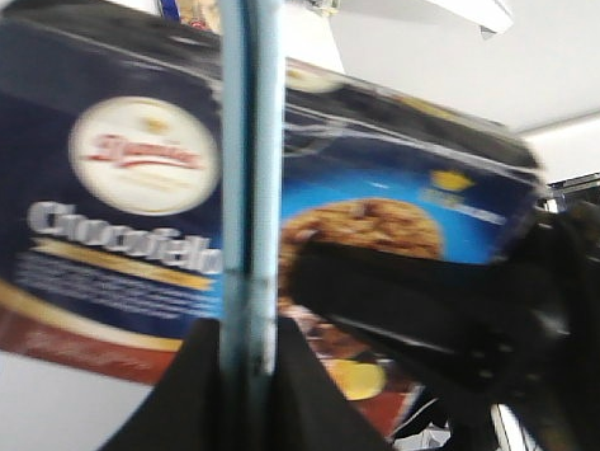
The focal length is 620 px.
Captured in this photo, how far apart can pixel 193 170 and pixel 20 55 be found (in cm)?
4.9

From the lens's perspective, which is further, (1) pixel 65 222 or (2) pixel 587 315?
(2) pixel 587 315

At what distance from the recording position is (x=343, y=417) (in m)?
0.083

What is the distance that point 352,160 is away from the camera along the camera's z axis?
0.169m

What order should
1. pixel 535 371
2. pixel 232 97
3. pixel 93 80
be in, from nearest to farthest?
pixel 232 97 < pixel 93 80 < pixel 535 371

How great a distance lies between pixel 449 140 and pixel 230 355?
0.334 ft

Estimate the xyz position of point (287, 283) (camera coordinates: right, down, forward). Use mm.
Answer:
(-4, 19, 207)

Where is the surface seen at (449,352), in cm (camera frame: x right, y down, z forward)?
(4.9, 4.2, 21.4)

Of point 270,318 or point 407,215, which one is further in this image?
point 407,215

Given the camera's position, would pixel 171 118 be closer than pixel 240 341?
No

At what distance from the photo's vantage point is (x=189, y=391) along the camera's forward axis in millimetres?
84

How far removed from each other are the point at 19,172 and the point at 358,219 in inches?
4.12

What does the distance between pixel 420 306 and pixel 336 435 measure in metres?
0.136

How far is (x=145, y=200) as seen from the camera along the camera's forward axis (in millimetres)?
159

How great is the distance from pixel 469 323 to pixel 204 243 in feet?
0.314

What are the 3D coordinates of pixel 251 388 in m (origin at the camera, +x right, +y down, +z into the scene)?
(-0.008, 0.025, 0.099)

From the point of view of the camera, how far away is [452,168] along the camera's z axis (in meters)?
0.177

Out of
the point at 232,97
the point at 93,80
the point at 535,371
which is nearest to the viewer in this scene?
the point at 232,97

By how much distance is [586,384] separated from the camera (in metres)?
0.185

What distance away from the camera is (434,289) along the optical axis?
0.691 feet

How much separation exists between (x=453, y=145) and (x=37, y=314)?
123 millimetres

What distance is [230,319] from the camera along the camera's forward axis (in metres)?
0.104

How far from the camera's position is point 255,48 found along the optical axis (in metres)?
0.094
